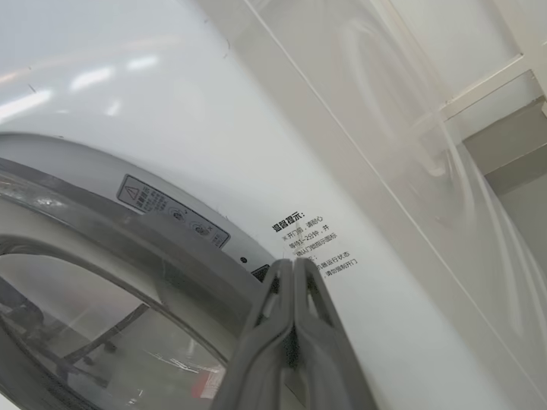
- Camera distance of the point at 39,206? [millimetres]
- 159 millimetres
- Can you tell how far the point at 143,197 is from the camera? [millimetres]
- 164 millimetres
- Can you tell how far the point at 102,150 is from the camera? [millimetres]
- 171 millimetres
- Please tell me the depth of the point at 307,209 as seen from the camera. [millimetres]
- 157 millimetres
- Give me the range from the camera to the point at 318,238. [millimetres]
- 160 millimetres
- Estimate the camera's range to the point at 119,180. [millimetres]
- 166 millimetres
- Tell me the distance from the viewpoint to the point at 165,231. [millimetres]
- 159 millimetres
